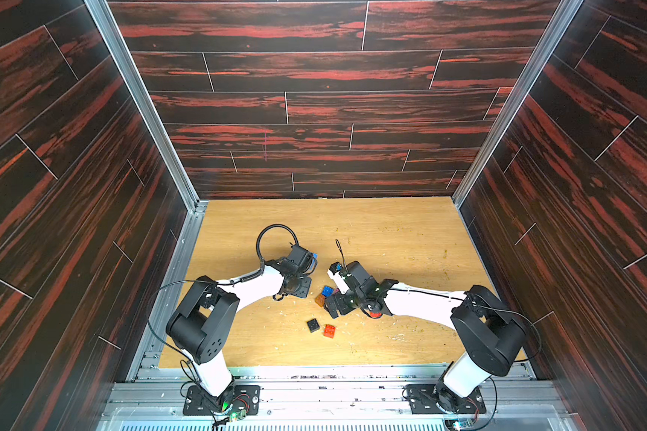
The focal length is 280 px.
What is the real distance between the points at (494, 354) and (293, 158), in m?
0.863
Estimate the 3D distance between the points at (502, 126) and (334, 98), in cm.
59.2
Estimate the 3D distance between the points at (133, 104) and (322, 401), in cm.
105.4
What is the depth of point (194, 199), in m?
1.230
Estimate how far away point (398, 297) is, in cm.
60.9
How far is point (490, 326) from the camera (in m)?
0.492
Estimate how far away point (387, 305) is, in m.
0.636
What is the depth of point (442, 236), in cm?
112.7
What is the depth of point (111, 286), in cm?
76.5
